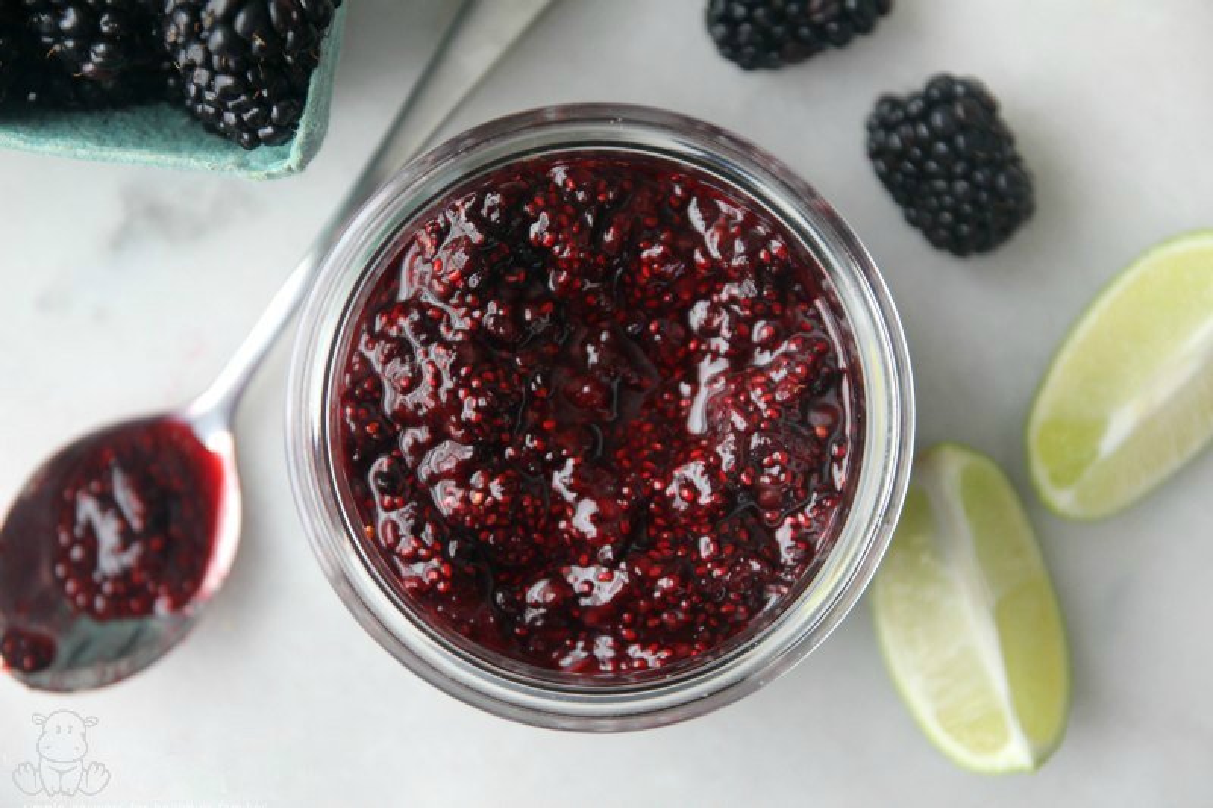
What depth would a depth sensor at the camera report for the lime wedge @ (972, 617)?
[A] 258 millimetres
[B] 133 millimetres
Answer: [A]
Depth check: which is nearer the camera, pixel (103, 693) or pixel (394, 328)?
[A] pixel (103, 693)
[B] pixel (394, 328)
Answer: [B]
Compute the depth of the blackberry @ (951, 164) in camera coordinates.
[A] 395 millimetres
[B] 245 millimetres
Answer: [B]
how far away is the glass jar from the camera in this shot
[A] 234 millimetres
[B] 115 millimetres
Answer: [A]
